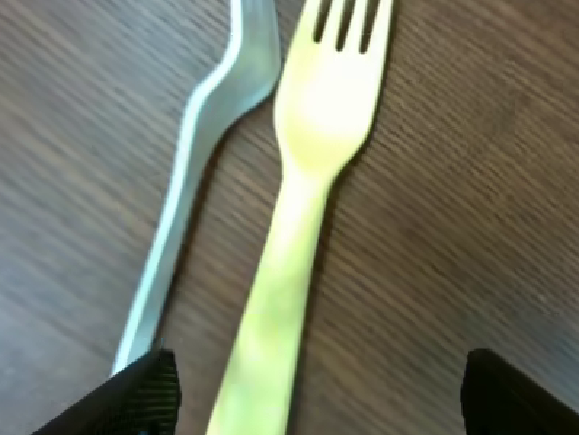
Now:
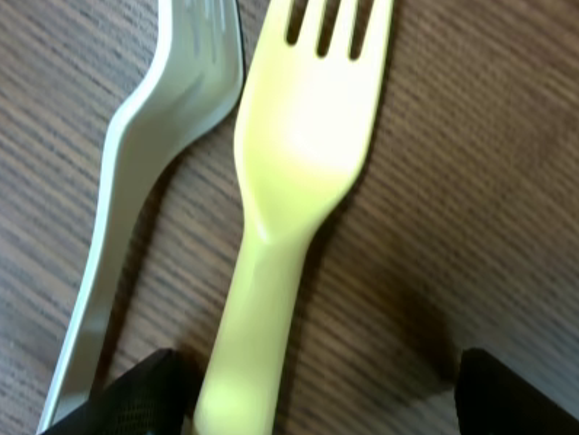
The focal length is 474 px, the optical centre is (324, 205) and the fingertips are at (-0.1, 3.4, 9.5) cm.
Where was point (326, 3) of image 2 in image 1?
[343, 11]
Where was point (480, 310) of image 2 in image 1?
[458, 243]
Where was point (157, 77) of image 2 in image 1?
[232, 61]
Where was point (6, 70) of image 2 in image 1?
[103, 61]
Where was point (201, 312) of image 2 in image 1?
[247, 244]
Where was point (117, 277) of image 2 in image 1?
[185, 217]
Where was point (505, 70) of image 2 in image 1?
[475, 61]
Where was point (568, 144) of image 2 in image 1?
[523, 116]
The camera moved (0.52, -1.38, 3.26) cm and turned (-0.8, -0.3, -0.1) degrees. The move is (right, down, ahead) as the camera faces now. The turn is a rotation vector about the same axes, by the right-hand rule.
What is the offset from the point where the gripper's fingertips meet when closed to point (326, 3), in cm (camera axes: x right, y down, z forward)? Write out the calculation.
Same point in image 1: (343, 11)
Lens distortion: small
Corrected for the turn = (343, 11) rotated by (0.8, 0.3, 0.1) degrees = (346, 3)
Disparity in x = 346 − 326 = 20 px
Pixels from centre = 346 − 324 = 22 px
Depth = (focal length × move right − pixels from centre × move ahead) ÷ disparity = (474 × 0.52 − 22 × 3.26) ÷ 20 = (246.48 − 71.72) ÷ 20 = 174.76 ÷ 20 = 8.7 cm
Right of the camera = (x − centre x) × depth ÷ focal length = (326 − 324) × 8.7 ÷ 474 = 0.0 cm
Down from the camera = (y − centre y) × depth ÷ focal length = (3 − 205) × 8.7 ÷ 474 = -3.7 cm
Offset = (right, down, depth) − fingertips = (0.0, -3.7, 8.7) − (-0.1, 3.4, 9.5) = (0.1, -7.1, -0.8) cm
Would the fingertips close on that exact spot? no
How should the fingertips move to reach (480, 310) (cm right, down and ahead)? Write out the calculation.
Same point in image 1: (458, 243)
Lens distortion: small
Corrected for the turn = (458, 243) rotated by (0.8, 0.3, 0.1) degrees = (460, 237)
Disparity in y = 237 − 310 = -73 px
Pixels from centre = 237 − 205 = 32 px
Depth = (focal length × move down − pixels from centre × move ahead) ÷ disparity = (474 × (-1.38) − 32 × 3.26) ÷ (-73) = (-654.12 − 104.32) ÷ (-73) = -758.44 ÷ (-73) = 10.4 cm
Right of the camera = (x − centre x) × depth ÷ focal length = (480 − 324) × 10.4 ÷ 474 = 3.4 cm
Down from the camera = (y − centre y) × depth ÷ focal length = (310 − 205) × 10.4 ÷ 474 = 2.3 cm
Offset = (right, down, depth) − fingertips = (3.4, 2.3, 10.4) − (-0.1, 3.4, 9.5) = (3.5, -1.1, 0.9) cm
Would the fingertips close on that exact spot? maybe
